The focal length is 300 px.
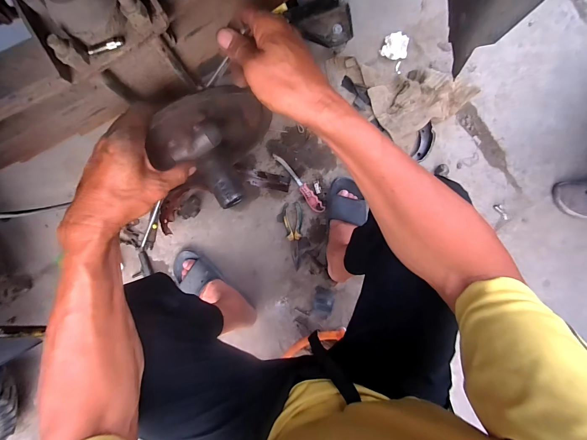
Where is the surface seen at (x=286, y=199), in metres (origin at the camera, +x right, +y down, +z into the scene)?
(-0.020, -0.059, 0.858)

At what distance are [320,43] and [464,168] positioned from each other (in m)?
0.553

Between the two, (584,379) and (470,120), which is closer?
(584,379)

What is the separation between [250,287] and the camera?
0.865 meters

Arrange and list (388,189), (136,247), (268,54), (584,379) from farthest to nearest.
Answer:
(136,247)
(388,189)
(268,54)
(584,379)

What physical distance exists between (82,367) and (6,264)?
0.784 meters

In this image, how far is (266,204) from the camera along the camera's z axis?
2.827 feet

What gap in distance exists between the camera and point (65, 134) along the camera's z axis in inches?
14.65

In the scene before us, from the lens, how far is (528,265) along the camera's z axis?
3.093 ft

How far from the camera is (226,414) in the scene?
1.551ft

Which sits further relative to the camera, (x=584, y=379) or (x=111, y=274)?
(x=111, y=274)

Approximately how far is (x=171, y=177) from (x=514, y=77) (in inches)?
41.38

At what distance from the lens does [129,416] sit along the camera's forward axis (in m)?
0.325

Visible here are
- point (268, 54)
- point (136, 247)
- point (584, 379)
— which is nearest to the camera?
point (584, 379)

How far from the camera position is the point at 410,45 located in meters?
0.878

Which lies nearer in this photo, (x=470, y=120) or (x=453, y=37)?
(x=453, y=37)

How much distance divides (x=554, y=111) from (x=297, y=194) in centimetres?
81.1

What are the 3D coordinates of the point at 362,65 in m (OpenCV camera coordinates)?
(0.196, -0.438, 0.840)

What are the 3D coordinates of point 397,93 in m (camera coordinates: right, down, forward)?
(0.295, -0.358, 0.837)

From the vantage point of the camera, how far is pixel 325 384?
472mm

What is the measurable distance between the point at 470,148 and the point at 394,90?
0.951 ft

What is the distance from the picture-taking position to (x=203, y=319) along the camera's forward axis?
1.807 feet

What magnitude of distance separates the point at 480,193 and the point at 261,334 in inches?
30.80
